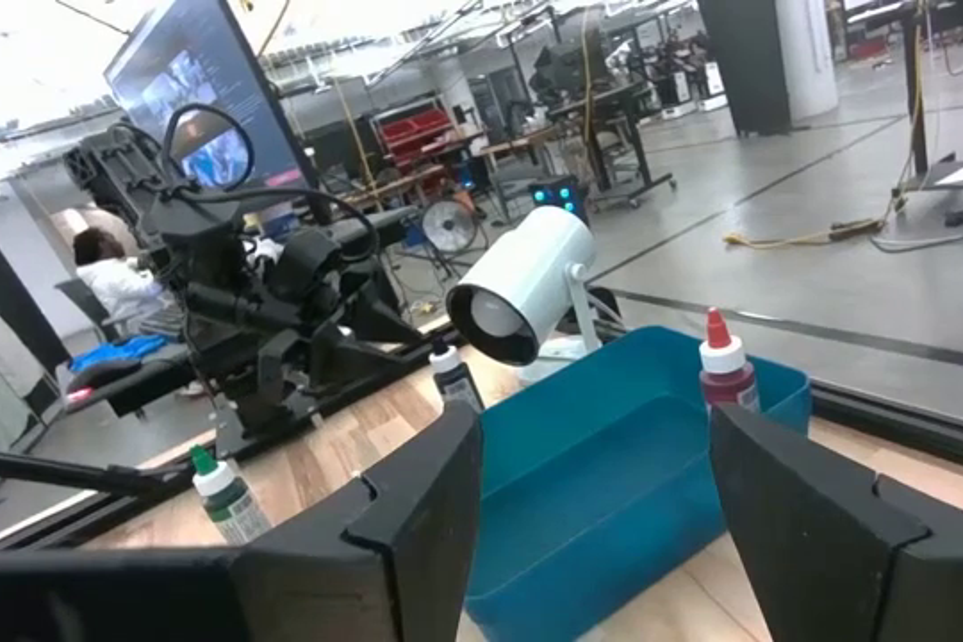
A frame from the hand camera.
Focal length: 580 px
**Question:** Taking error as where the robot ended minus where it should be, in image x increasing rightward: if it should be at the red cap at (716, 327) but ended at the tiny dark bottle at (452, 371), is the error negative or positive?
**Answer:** negative

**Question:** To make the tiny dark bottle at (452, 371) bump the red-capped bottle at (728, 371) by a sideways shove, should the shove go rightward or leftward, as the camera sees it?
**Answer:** rightward

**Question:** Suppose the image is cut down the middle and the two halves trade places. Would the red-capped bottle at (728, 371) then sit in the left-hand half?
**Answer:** yes

